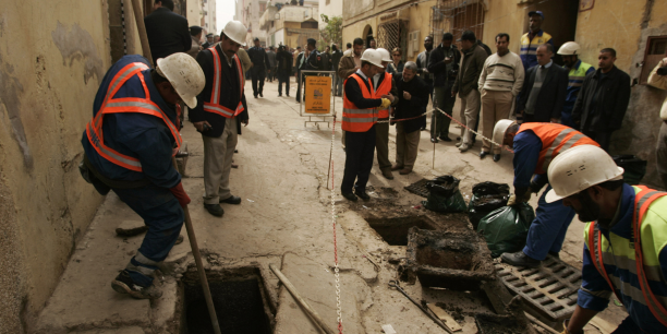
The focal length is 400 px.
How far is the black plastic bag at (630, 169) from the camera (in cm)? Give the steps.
Edges: (614, 161), (647, 161)
Actual size ≈ 31.5 cm
Apparent size = 647 − 614 = 33 px
Distance = focal length × actual size ÷ apparent size = 400 × 31.5 ÷ 33 = 381.8 cm
